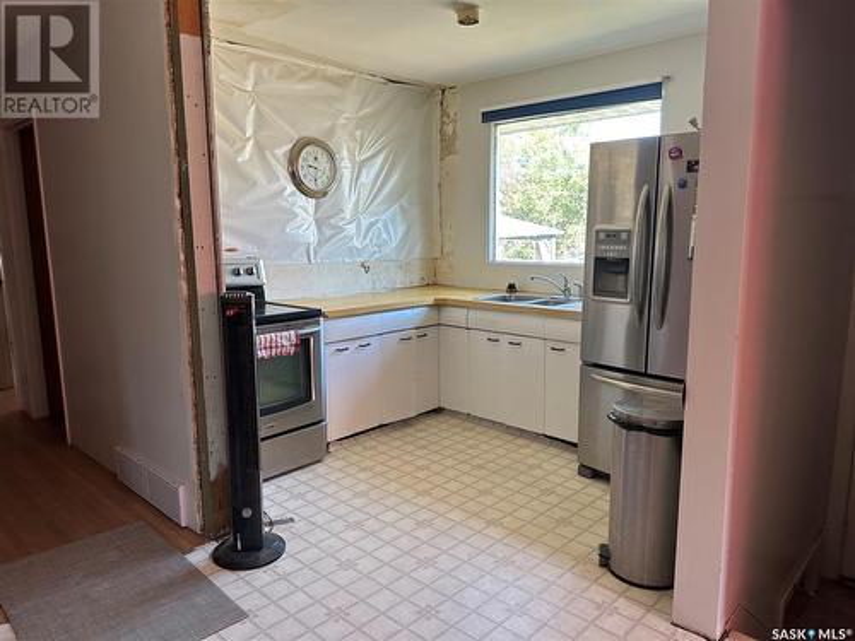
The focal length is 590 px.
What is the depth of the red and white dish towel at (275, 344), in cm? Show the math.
Endpoints: (255, 347), (300, 342)
Real size ≈ 23.6 cm
Size in the image = √((300 - 255)² + (347 - 342)²) = 45 px
Distance from the camera = focal length · real size / size in the image = 590 · 23.6 / 45 = 309.4 cm
